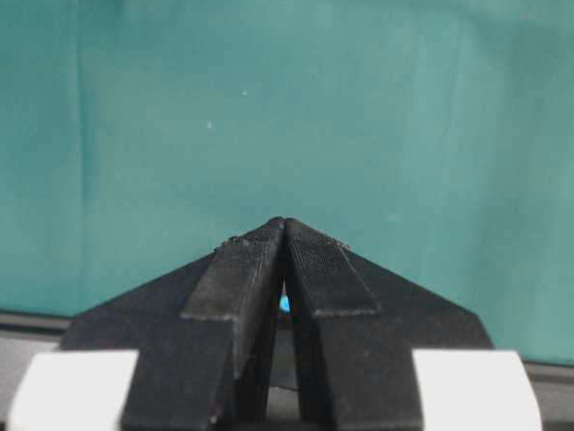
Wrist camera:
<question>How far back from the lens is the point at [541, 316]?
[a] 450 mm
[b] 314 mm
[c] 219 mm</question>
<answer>a</answer>
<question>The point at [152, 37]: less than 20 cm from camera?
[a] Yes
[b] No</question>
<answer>b</answer>
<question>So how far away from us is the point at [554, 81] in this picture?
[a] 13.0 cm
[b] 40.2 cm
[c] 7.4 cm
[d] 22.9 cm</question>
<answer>b</answer>
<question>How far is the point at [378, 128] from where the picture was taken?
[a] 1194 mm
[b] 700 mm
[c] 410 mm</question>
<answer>c</answer>
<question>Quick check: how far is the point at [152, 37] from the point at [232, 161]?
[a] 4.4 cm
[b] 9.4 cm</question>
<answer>b</answer>
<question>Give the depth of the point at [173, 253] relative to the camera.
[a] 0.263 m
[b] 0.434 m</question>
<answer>b</answer>
